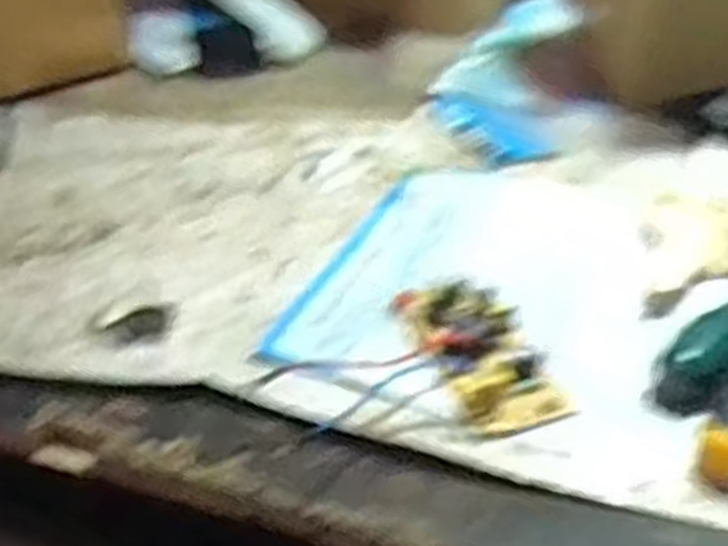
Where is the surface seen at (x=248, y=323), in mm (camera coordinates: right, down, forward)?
(-61, 26, 528)

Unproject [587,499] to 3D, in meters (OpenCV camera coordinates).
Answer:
(0.094, 0.095, 0.434)

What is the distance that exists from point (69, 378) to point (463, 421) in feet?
0.63

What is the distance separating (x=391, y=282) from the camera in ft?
1.82

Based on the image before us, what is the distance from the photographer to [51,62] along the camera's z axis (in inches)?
39.18

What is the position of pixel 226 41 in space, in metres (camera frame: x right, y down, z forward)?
(-0.108, -0.181, 0.787)

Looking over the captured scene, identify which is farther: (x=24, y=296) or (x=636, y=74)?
(x=636, y=74)

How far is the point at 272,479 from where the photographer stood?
0.44 m

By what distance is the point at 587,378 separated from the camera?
1.601 feet

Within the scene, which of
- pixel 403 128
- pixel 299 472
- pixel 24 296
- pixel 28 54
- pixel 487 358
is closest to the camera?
pixel 299 472

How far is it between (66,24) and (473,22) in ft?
1.36

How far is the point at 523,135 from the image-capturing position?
26.49 inches

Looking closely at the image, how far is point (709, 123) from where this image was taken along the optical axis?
65.9 cm

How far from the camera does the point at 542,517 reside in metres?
0.43

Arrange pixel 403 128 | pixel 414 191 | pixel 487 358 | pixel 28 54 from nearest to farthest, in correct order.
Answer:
pixel 487 358
pixel 414 191
pixel 403 128
pixel 28 54

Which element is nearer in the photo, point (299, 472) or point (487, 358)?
point (299, 472)

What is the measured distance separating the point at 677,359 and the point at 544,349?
0.207 ft

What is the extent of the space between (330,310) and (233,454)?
10.7cm

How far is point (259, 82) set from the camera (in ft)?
2.51

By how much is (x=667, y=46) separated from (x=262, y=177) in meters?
0.28

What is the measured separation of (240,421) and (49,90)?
39.8 centimetres

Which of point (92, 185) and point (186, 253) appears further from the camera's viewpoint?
point (92, 185)

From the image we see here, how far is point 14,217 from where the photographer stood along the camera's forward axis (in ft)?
2.05
